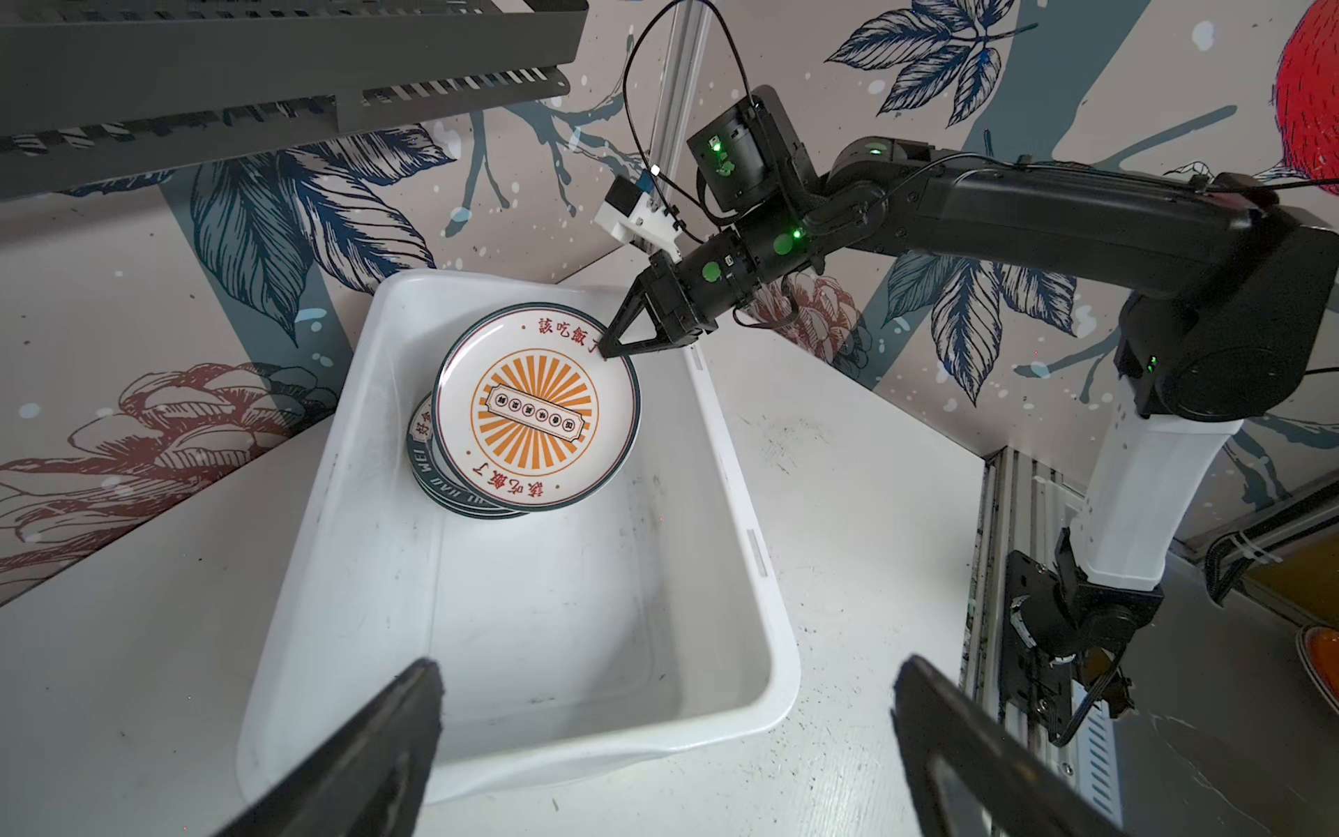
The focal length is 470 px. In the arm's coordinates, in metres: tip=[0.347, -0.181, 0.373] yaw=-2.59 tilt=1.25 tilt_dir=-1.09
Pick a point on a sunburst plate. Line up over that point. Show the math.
Sunburst plate: pixel (535, 405)
Where the gripper would land: below the picture
Gap right in the picture ≈ -0.071 m
Gap up in the picture ≈ 0.275 m
Picture right, in the arm's axes = (cos(yaw), sin(yaw)) = (cos(-2.59), sin(-2.59)) = (-0.852, -0.524)
Picture up, in the arm's axes = (-sin(yaw), cos(yaw)) = (0.524, -0.852)
Move = gap right × picture right + gap up × picture up = -0.071 × (-0.852, -0.524) + 0.275 × (0.524, -0.852) = (0.205, -0.197) m
Goal = tip + move = (0.347, -0.181) + (0.205, -0.197) = (0.552, -0.378) m
Length of the move = √(0.205² + (-0.197)²) = 0.284 m
Lined up before the move (within 0.02 m)? 0.284 ≥ 0.02, so no
